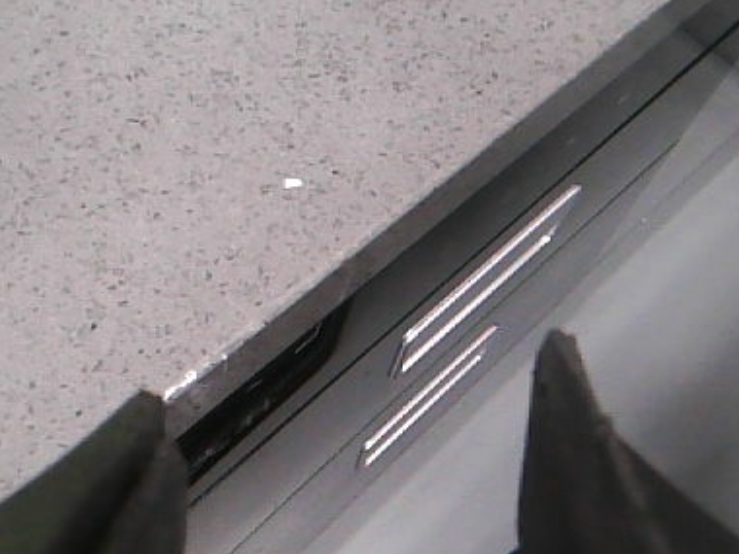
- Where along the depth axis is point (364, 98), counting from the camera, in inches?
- approximately 12.6 inches
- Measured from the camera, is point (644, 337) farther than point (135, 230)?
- yes
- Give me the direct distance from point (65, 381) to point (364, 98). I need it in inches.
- approximately 5.2 inches
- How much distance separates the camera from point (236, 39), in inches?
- approximately 12.8 inches
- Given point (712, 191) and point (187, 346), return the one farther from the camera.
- point (712, 191)
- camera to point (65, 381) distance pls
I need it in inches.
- approximately 10.6 inches
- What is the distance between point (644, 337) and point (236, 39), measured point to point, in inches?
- approximately 34.1 inches
